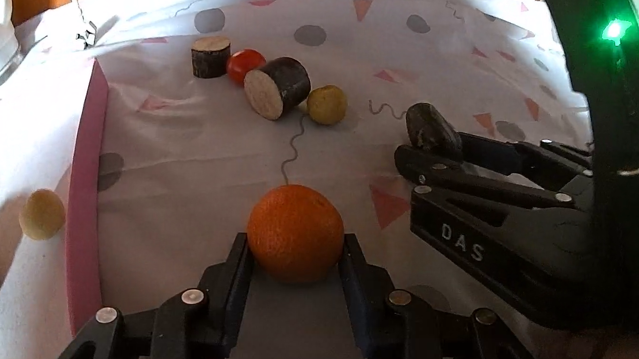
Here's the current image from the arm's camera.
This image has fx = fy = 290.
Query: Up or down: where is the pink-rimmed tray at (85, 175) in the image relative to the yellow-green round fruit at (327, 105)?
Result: Down.
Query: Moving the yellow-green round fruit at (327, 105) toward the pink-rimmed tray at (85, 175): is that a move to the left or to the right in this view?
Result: Left.
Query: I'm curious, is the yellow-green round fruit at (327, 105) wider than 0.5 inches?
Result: Yes.
